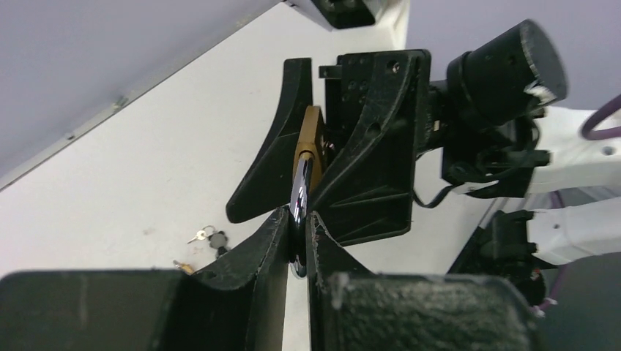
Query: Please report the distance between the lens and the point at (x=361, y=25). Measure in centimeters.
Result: 20.4 cm
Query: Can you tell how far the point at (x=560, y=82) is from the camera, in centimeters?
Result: 19.9 cm
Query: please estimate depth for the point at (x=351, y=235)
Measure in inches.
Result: 6.9 in
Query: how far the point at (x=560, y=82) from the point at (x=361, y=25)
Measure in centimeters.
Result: 13.2 cm
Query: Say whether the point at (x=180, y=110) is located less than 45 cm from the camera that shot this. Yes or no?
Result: No
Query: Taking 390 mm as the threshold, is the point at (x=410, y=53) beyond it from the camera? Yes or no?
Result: No
